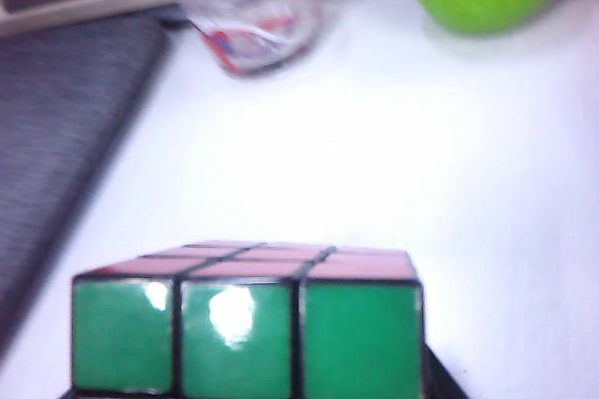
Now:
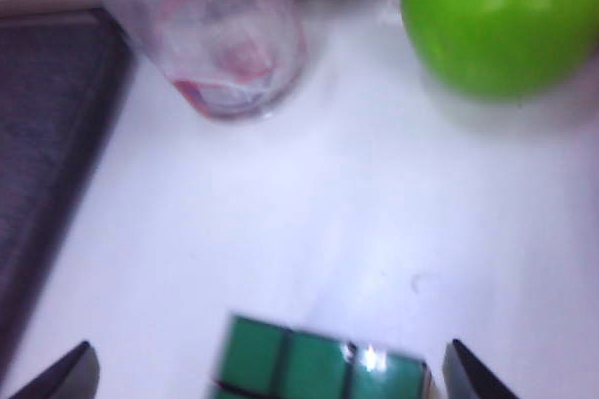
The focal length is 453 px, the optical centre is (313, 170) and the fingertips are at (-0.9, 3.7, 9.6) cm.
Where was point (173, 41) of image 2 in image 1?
[210, 10]
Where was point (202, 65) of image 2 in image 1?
[233, 19]
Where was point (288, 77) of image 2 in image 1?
[307, 35]
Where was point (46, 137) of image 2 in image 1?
[96, 97]
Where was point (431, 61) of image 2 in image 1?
[429, 0]
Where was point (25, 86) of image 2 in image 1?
[80, 63]
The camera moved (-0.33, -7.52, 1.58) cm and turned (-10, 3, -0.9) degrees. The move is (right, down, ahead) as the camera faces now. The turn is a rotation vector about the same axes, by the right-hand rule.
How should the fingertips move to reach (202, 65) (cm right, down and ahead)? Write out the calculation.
In image 1: (233, 19)
Lens distortion: small
With the camera's turn undone = (233, 19) rotated by (10, -3, 0.9) degrees = (204, -79)
Parallax in y = -79 - 65 = -144 px
Pixels from centre = -79 - 170 = -249 px
Depth = (focal length × move down - pixels from centre × move ahead) / parallax = (453 × (-7.52) - (-249) × 1.58) / (-144) = (-3406.56 - (-393.42)) / (-144) = -3013.14 / (-144) = 20.9 cm
Right of the camera = (x - centre x) × depth / focal length = (202 - 313) × 20.9 / 453 = -5.1 cm
Down from the camera = (y - centre y) × depth / focal length = (65 - 170) × 20.9 / 453 = -4.8 cm
Offset = (right, down, depth) - fingertips = (-5.1, -4.8, 20.9) - (-0.9, 3.7, 9.6) = (-4.2, -8.5, 11.3) cm
Between the fingers? no
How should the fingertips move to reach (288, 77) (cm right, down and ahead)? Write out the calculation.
In image 1: (307, 35)
Lens distortion: small
With the camera's turn undone = (307, 35) rotated by (10, -3, 0.9) degrees = (285, -57)
Parallax in y = -57 - 77 = -134 px
Pixels from centre = -57 - 170 = -227 px
Depth = (focal length × move down - pixels from centre × move ahead) / parallax = (453 × (-7.52) - (-227) × 1.58) / (-134) = (-3406.56 - (-358.66)) / (-134) = -3047.9 / (-134) = 22.7 cm
Right of the camera = (x - centre x) × depth / focal length = (288 - 313) × 22.7 / 453 = -1.3 cm
Down from the camera = (y - centre y) × depth / focal length = (77 - 170) × 22.7 / 453 = -4.7 cm
Offset = (right, down, depth) - fingertips = (-1.3, -4.7, 22.7) - (-0.9, 3.7, 9.6) = (-0.4, -8.4, 13.1) cm
Between the fingers? no
